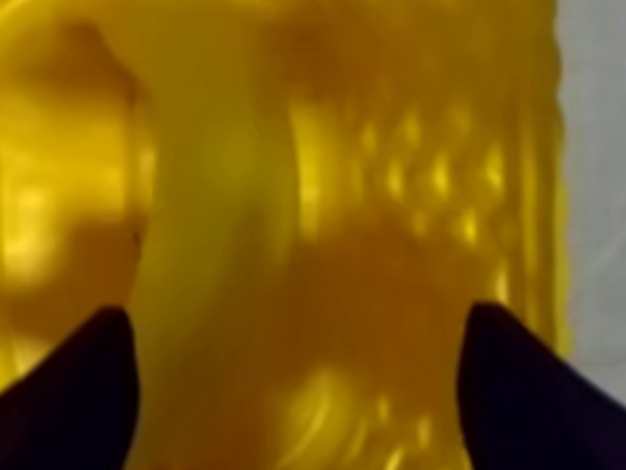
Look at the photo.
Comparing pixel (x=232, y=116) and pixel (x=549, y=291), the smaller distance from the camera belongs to pixel (x=549, y=291).
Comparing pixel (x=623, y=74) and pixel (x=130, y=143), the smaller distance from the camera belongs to pixel (x=130, y=143).
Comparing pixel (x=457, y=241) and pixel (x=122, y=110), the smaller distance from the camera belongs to pixel (x=457, y=241).
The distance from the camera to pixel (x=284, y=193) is 241 millimeters.
